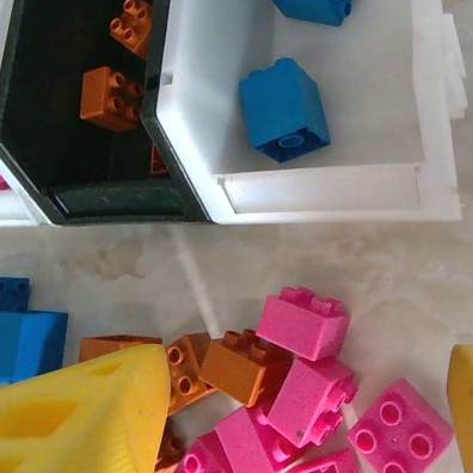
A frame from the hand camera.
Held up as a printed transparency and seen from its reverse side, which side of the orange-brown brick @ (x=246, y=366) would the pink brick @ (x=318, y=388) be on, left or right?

left

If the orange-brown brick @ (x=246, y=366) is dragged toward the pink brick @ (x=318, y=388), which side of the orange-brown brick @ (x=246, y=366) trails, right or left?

left

